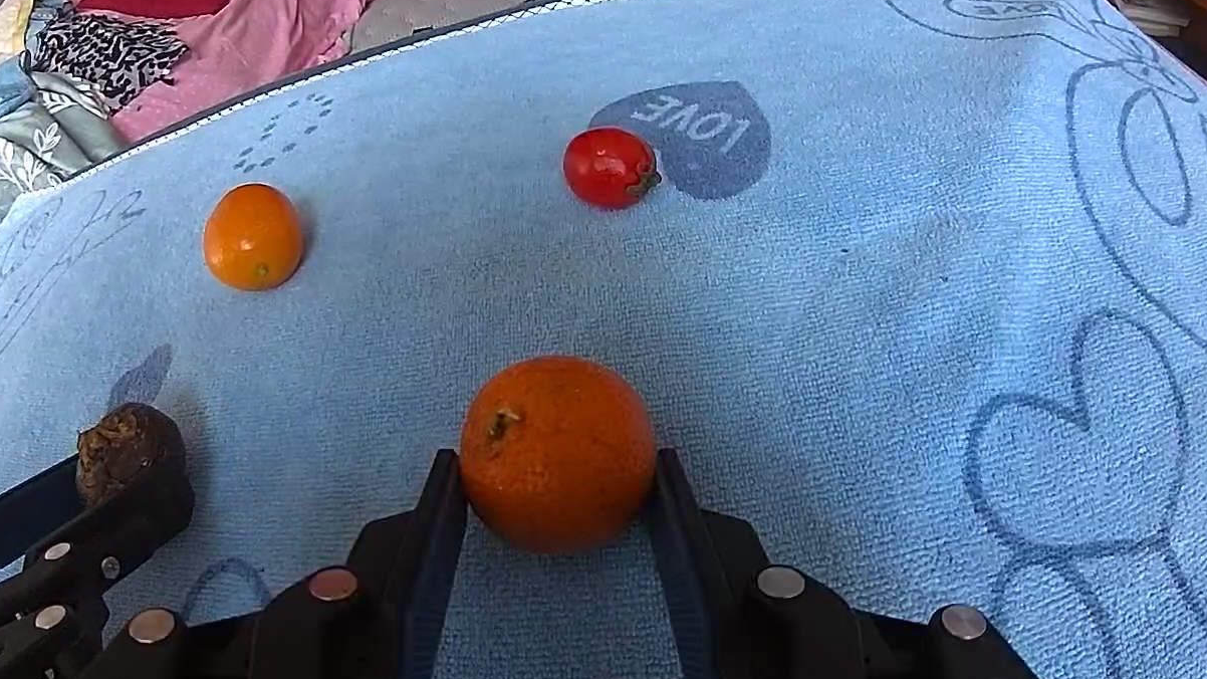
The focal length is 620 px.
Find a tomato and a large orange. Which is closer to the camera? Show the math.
Tomato: at (611, 170), depth ≈ 17.3 cm
Large orange: at (555, 446), depth ≈ 10.2 cm
Depths: 10.2 < 17.3
Answer: large orange
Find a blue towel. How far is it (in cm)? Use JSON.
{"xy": [962, 301], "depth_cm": 13.0}
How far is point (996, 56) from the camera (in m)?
0.186
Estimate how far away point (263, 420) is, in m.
0.163
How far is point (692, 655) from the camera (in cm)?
7.3
